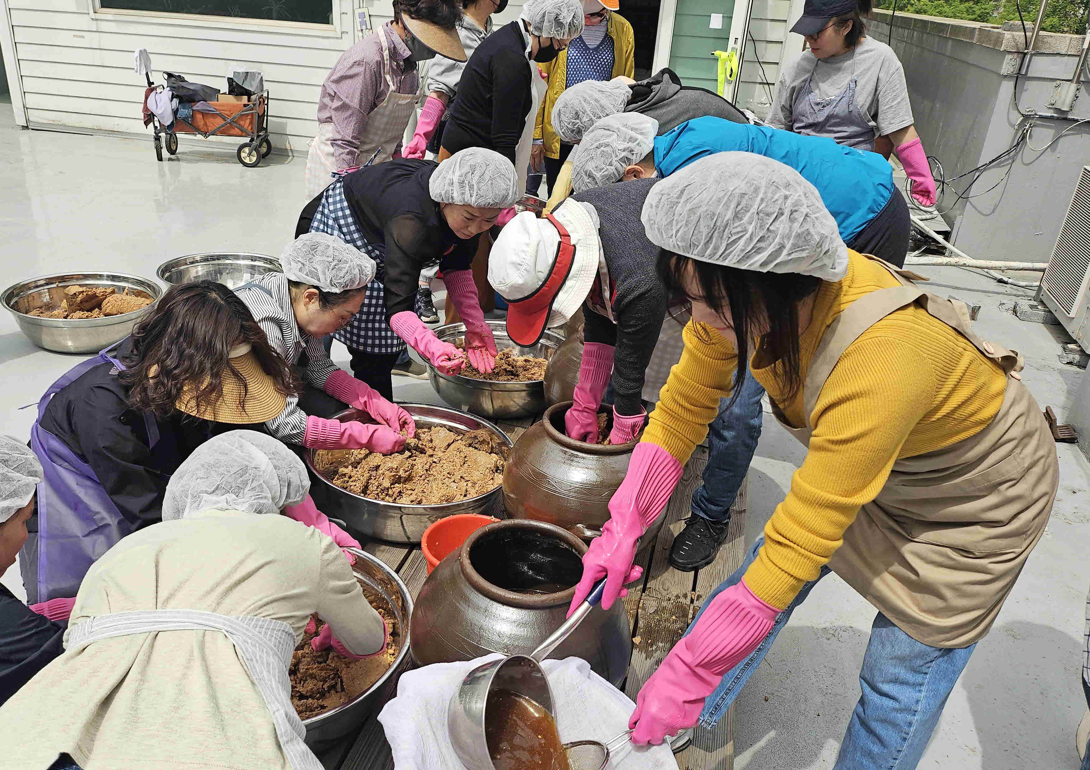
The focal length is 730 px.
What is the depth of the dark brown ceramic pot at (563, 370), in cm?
254.7
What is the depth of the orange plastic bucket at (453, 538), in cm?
205.1
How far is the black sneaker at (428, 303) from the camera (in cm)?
405.5
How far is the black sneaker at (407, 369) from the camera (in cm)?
355.7
